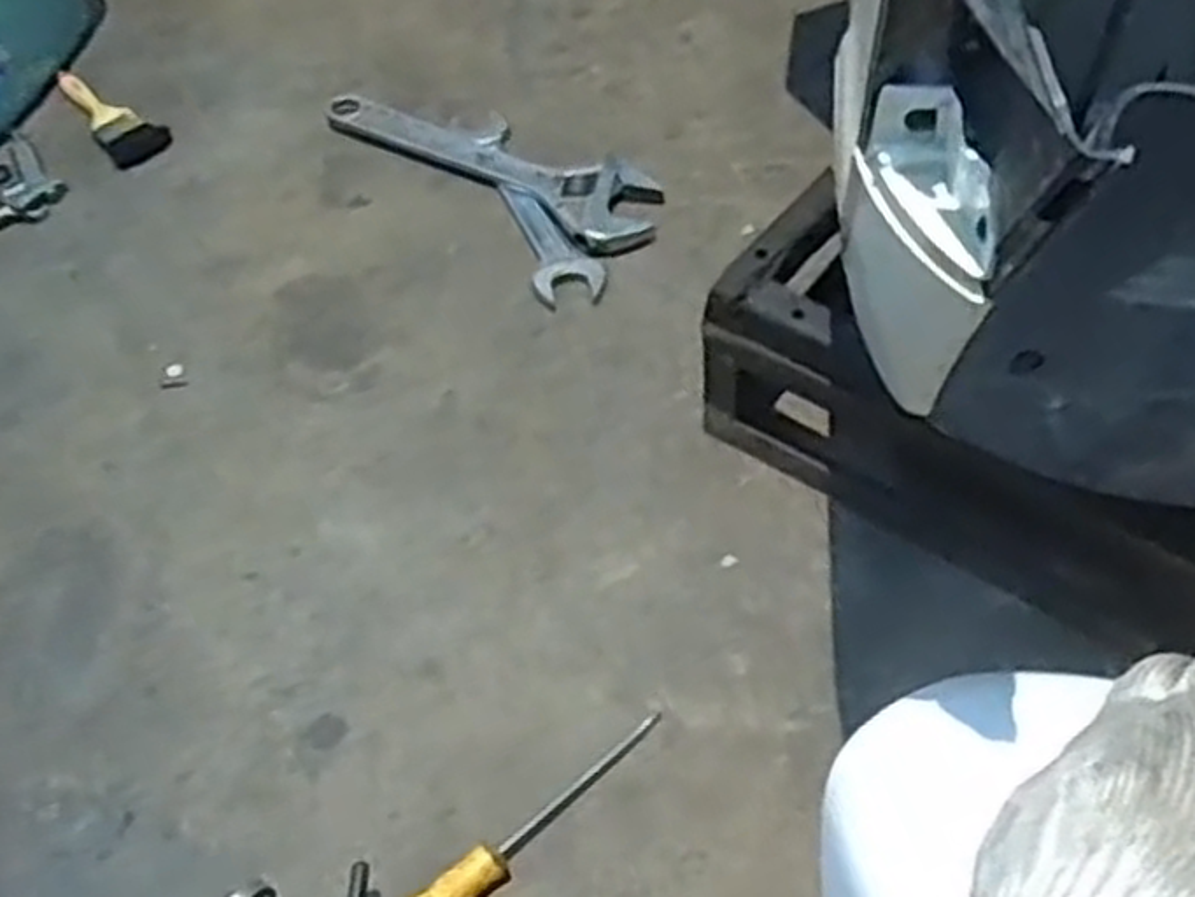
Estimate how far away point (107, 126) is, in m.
1.218
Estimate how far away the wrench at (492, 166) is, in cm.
113.9
